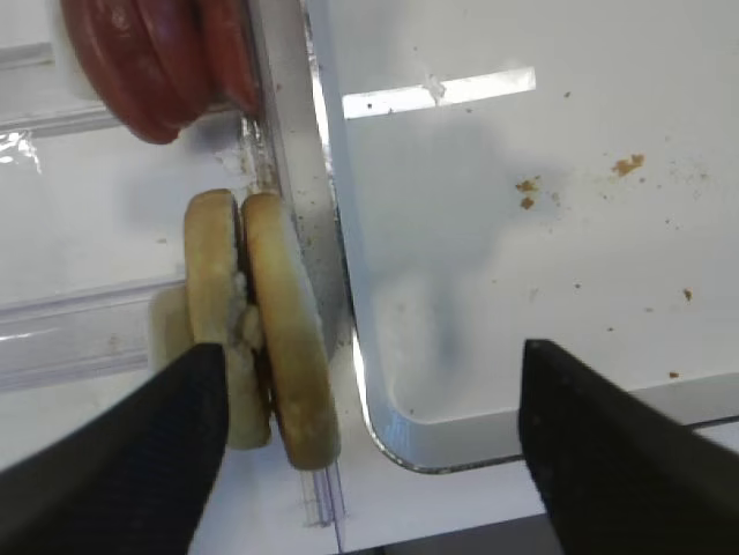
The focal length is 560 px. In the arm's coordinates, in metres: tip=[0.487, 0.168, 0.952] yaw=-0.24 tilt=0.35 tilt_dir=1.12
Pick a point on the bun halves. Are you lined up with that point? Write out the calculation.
Bun halves: at (291, 335)
Going straight down, the gripper lands at: (350, 310)
Offset right in the image: about -0.020 m
Offset up in the image: about 0.004 m
Image right, in the arm's axes = (cos(yaw), sin(yaw)) = (cos(-0.24), sin(-0.24)) = (0.971, -0.238)
Image up, in the arm's axes = (-sin(yaw), cos(yaw)) = (0.238, 0.971)
Move = offset right * image right + offset up * image up = -0.020 * (0.971, -0.238) + 0.004 * (0.238, 0.971) = (-0.018, 0.009) m
New position = tip + move = (0.487, 0.168) + (-0.018, 0.009) = (0.469, 0.177) m
Length of the move = sqrt((-0.018)^2 + 0.009^2) = 0.02012 m
Lined up (within 0.02 m)? 0.02012 >= 0.02, so no
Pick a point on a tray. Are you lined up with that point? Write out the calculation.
Tray: at (462, 266)
Going straight down, the gripper lands at: (350, 310)
Offset right in the image: about 0.048 m
Offset up in the image: about 0.017 m
Image right, in the arm's axes = (cos(yaw), sin(yaw)) = (cos(-0.24), sin(-0.24)) = (0.971, -0.238)
Image up, in the arm's axes = (-sin(yaw), cos(yaw)) = (0.238, 0.971)
Move = offset right * image right + offset up * image up = 0.048 * (0.971, -0.238) + 0.017 * (0.238, 0.971) = (0.051, 0.005) m
New position = tip + move = (0.487, 0.168) + (0.051, 0.005) = (0.538, 0.173) m
Length of the move = sqrt(0.051^2 + 0.005^2) = 0.051 m
Lined up (within 0.02 m)? 0.051 >= 0.02, so no
